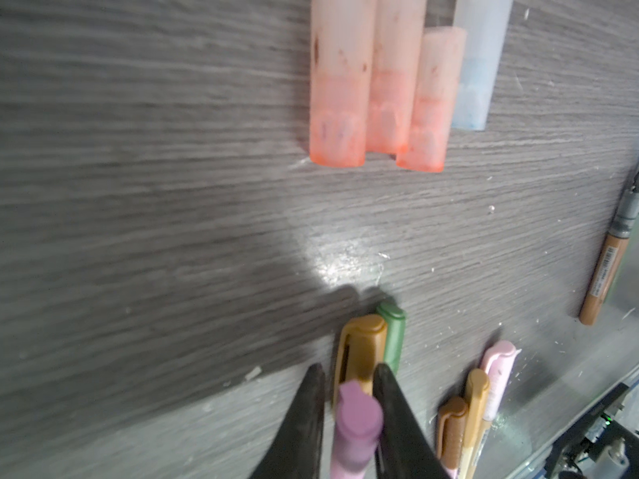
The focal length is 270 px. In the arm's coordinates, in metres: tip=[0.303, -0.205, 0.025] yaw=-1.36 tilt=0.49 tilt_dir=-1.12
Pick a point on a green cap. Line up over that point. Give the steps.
Green cap: at (391, 313)
Spot straight below the gripper: (328, 356)
Error right in the image ≈ 0.024 m
Error up in the image ≈ 0.015 m
Image right, in the arm's axes = (cos(yaw), sin(yaw)) = (cos(-1.36), sin(-1.36)) = (0.209, -0.978)
Image up, in the arm's axes = (-sin(yaw), cos(yaw)) = (0.978, 0.209)
Move = error right · image right + error up · image up = 0.024 · (0.209, -0.978) + 0.015 · (0.978, 0.209) = (0.020, -0.020) m
Target = tip + move = (0.303, -0.205) + (0.020, -0.020) = (0.323, -0.225) m
Length of the move = √(0.020² + (-0.020)²) = 0.028 m
Lined up to begin with (within 0.02 m)? 0.028 ≥ 0.02, so no
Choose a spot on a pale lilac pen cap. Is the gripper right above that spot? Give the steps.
Pale lilac pen cap: at (501, 355)
Spot straight below the gripper: (328, 356)
Error right in the image ≈ 0.111 m
Error up in the image ≈ -0.044 m
Image right, in the arm's axes = (cos(yaw), sin(yaw)) = (cos(-1.36), sin(-1.36)) = (0.209, -0.978)
Image up, in the arm's axes = (-sin(yaw), cos(yaw)) = (0.978, 0.209)
Move = error right · image right + error up · image up = 0.111 · (0.209, -0.978) + (-0.044) · (0.978, 0.209) = (-0.020, -0.118) m
Target = tip + move = (0.303, -0.205) + (-0.020, -0.118) = (0.283, -0.323) m
Length of the move = √((-0.020)² + (-0.118)²) = 0.120 m
Lined up (within 0.02 m)? 0.120 ≥ 0.02, so no
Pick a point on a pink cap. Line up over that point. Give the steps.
Pink cap: at (359, 411)
Spot straight below the gripper: (328, 356)
Error right in the image ≈ -0.005 m (measured in the arm's xy plane; from this camera angle, the point appears right of the landing spot)
Error up in the image ≈ 0.011 m (measured in the arm's xy plane; from this camera angle, the point appears below the landing spot)
Image right, in the arm's axes = (cos(yaw), sin(yaw)) = (cos(-1.36), sin(-1.36)) = (0.209, -0.978)
Image up, in the arm's axes = (-sin(yaw), cos(yaw)) = (0.978, 0.209)
Move = error right · image right + error up · image up = -0.005 · (0.209, -0.978) + 0.011 · (0.978, 0.209) = (0.010, 0.007) m
Target = tip + move = (0.303, -0.205) + (0.010, 0.007) = (0.313, -0.198) m
Length of the move = √(0.010² + 0.007²) = 0.012 m
Lined up to begin with (within 0.02 m)? 0.012 < 0.02, so yes
